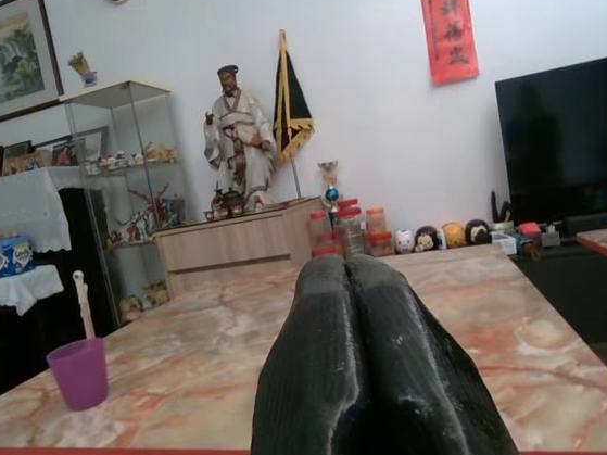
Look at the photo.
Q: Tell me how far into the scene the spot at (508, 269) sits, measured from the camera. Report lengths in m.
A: 0.899 metres
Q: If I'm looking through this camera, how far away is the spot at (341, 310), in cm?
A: 7.2 centimetres
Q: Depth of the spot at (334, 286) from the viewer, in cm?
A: 7.9 centimetres
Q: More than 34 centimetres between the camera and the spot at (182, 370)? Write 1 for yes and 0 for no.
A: 1
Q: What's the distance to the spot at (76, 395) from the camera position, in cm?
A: 59.6 centimetres
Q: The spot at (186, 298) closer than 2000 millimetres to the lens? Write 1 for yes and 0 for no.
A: 1
